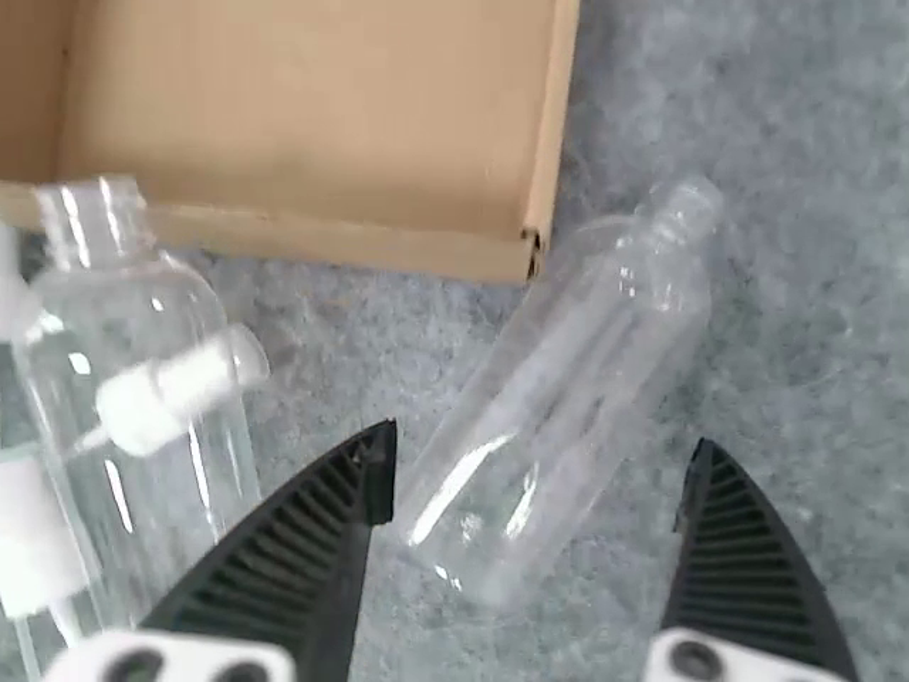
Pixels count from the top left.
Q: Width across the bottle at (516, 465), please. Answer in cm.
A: 4.8 centimeters
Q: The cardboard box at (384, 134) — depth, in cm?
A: The depth is 19.5 centimeters.
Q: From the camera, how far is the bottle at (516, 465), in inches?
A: 7.1 inches from the camera.
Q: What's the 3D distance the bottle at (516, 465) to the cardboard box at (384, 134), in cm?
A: Roughly 10.7 centimeters in a straight line.
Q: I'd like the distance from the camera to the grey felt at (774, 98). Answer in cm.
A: Estimated at 17.9 centimeters.
